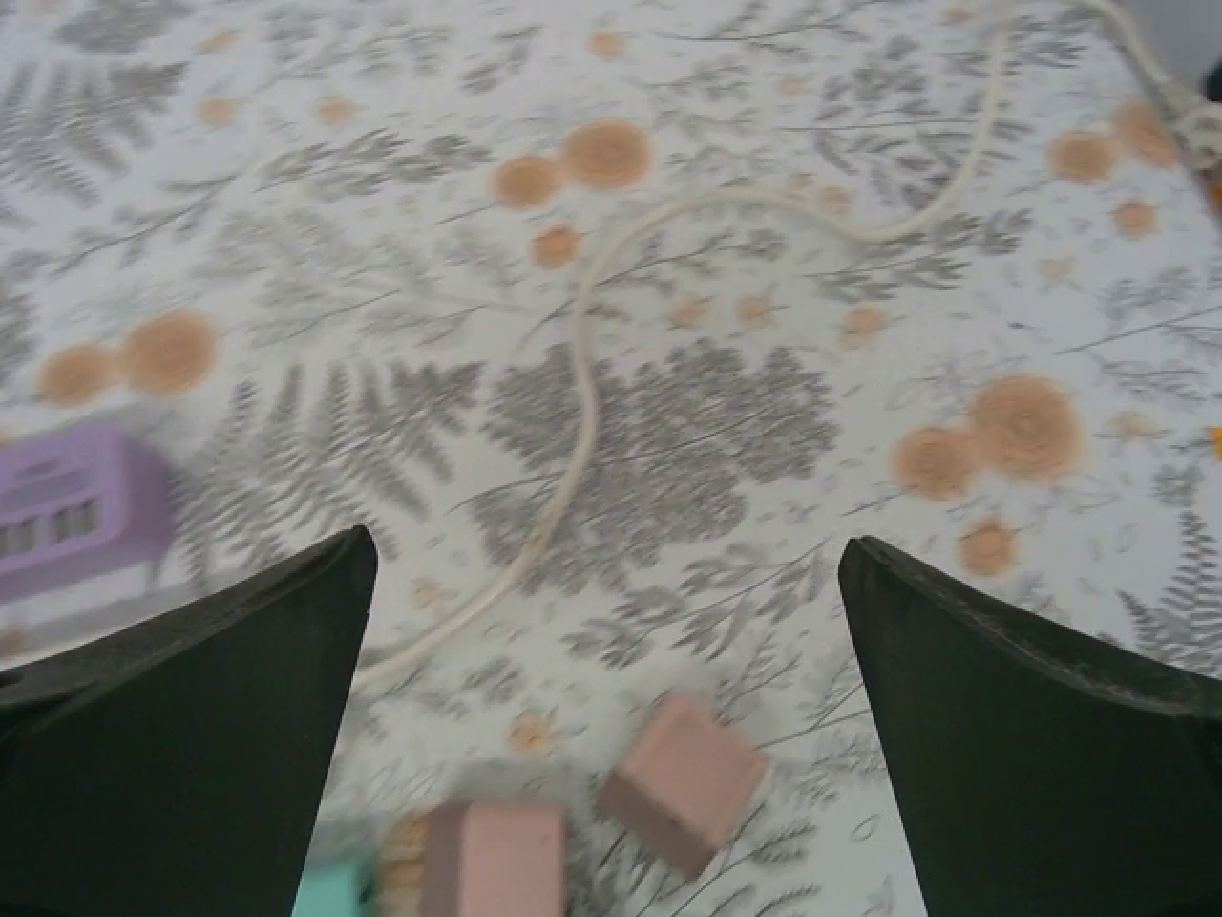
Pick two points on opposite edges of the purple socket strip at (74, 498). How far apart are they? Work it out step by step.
Real span ≈ 5.5 cm
Opposite edges: (57, 433), (95, 573)
Apparent span = sqrt((95 - 57)^2 + (573 - 433)^2) = 145 px
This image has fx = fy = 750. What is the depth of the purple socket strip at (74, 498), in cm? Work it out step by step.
Distance = focal length * real span / apparent span = 750 * 5.5 / 145 = 28.4 cm
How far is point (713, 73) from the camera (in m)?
0.368
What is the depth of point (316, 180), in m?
0.352
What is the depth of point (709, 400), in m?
0.315
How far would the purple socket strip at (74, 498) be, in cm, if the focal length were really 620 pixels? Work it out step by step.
Distance = focal length * real span / apparent span = 620 * 5.5 / 145 = 23.5 cm
